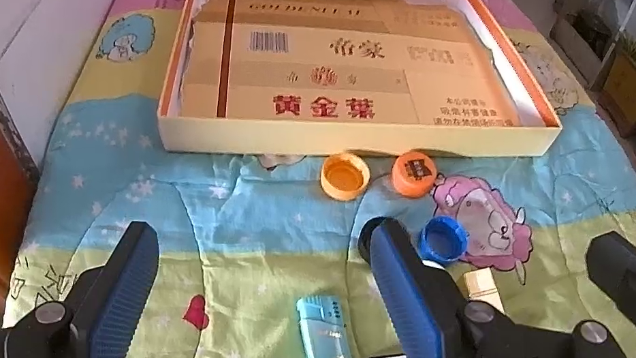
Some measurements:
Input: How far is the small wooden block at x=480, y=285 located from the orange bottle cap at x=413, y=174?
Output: 86 millimetres.
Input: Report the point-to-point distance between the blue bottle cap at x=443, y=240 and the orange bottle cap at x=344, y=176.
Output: 77 millimetres.
